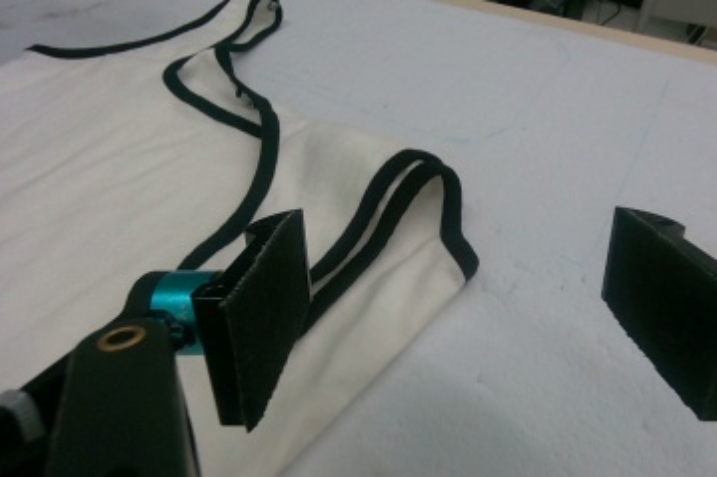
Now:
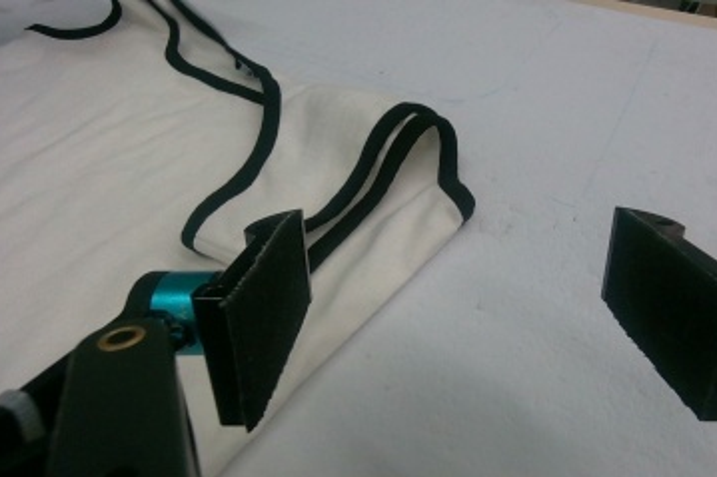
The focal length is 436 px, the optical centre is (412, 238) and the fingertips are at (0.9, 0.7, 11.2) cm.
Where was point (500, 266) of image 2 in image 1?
[503, 333]
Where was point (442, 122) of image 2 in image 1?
[447, 172]
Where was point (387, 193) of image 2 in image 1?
[386, 246]
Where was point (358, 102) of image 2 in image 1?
[360, 147]
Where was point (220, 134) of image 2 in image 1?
[215, 171]
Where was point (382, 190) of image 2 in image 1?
[381, 242]
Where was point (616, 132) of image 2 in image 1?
[627, 181]
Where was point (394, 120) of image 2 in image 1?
[397, 168]
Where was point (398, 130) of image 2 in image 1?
[400, 179]
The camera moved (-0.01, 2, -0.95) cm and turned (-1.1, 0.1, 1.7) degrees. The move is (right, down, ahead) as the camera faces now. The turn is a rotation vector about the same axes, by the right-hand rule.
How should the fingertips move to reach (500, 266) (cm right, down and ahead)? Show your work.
Match in image 1: (503, 333)
Lens distortion: small
Corrected for the turn = (503, 333) rotated by (1.1, -0.1, -1.7) degrees = (504, 322)
Disparity in y = 322 − 266 = 56 px
Pixels from centre = 322 − 238 = 84 px
Depth = (focal length × move down − pixels from centre × move ahead) / disparity = (436 × 2 − 84 × (-0.95)) / 56 = (872 − (-79.8)) / 56 = 951.8 / 56 = 17.0 cm
Right of the camera = (x − centre x) × depth / focal length = (500 − 412) × 17.0 / 436 = 3.4 cm
Down from the camera = (y − centre y) × depth / focal length = (266 − 238) × 17.0 / 436 = 1.1 cm
From the fingertips = (right, down, depth) − fingertips = (3.4, 1.1, 17.0) − (0.9, 0.7, 11.2) = (2.5, 0.4, 5.8) cm
Between the fingers? no
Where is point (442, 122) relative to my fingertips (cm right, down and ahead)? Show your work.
Match in image 1: (447, 172)
Lens distortion: small
Corrected for the turn = (447, 172) rotated by (1.1, -0.1, -1.7) degrees = (444, 162)
Disparity in y = 162 − 122 = 40 px
Pixels from centre = 162 − 238 = -76 px
Depth = (focal length × move down − pixels from centre × move ahead) / disparity = (436 × 2 − (-76) × (-0.95)) / 40 = (872 − 72.2) / 40 = 799.8 / 40 = 20.0 cm
Right of the camera = (x − centre x) × depth / focal length = (442 − 412) × 20.0 / 436 = 1.4 cm
Down from the camera = (y − centre y) × depth / focal length = (122 − 238) × 20.0 / 436 = -5.3 cm
From the fingertips = (right, down, depth) − fingertips = (1.4, -5.3, 20.0) − (0.9, 0.7, 11.2) = (0.5, -6.0, 8.8) cm
Between the fingers? no
